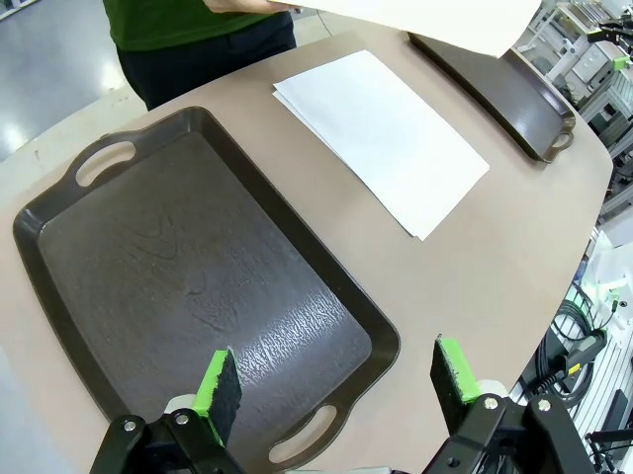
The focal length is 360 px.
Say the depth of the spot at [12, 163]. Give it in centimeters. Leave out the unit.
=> 121.7
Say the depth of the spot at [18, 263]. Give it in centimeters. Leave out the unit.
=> 31.6
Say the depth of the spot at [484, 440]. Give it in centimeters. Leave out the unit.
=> 8.1
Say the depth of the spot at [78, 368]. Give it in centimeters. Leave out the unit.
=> 27.8
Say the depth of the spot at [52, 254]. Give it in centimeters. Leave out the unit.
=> 32.9
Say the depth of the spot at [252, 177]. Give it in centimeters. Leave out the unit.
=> 40.3
